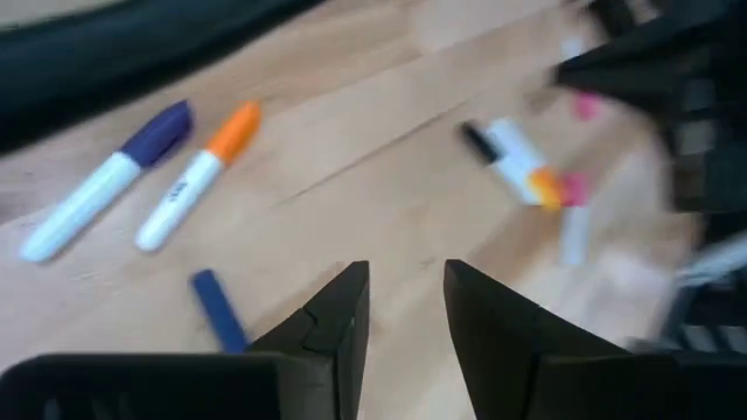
Would moving the blue-capped marker at x=159, y=138 left or right bring it to the horizontal centre of the image?
Answer:
right
is the orange marker at x=235, y=134 on the right or left of the robot hand in this shot?
Answer:
left
Would going 5 centimeters forward leave the gripper's fingertips short of the orange marker at x=235, y=134? (Y/N)
Answer:
Y
